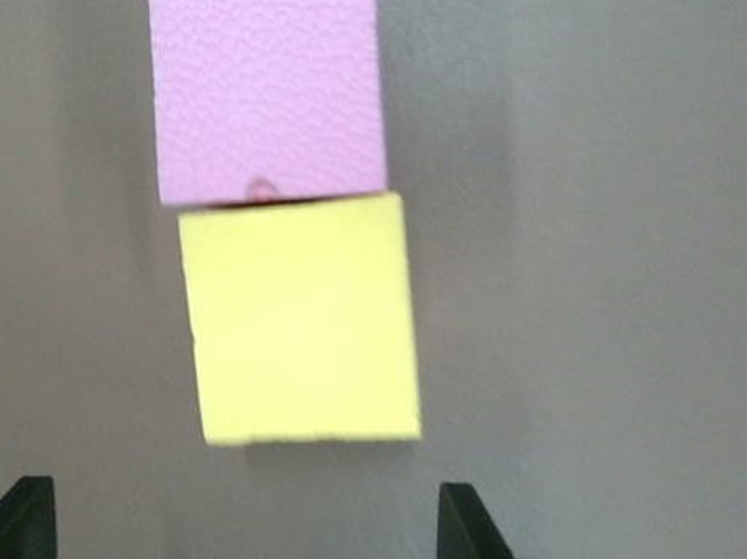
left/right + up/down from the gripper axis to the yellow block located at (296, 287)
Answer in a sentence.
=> Move the gripper 1.2 centimetres right and 5.7 centimetres up.
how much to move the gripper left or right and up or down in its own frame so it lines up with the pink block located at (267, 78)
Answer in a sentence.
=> The alignment correction needed for the pink block located at (267, 78) in the gripper's own frame is 0.5 centimetres right and 11.1 centimetres up.
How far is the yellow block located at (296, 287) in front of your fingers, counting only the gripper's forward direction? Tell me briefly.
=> 1.3 centimetres more.
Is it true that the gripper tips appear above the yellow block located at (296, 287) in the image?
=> No.
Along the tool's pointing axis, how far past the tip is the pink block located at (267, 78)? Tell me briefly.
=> Estimated 1.2 centimetres.
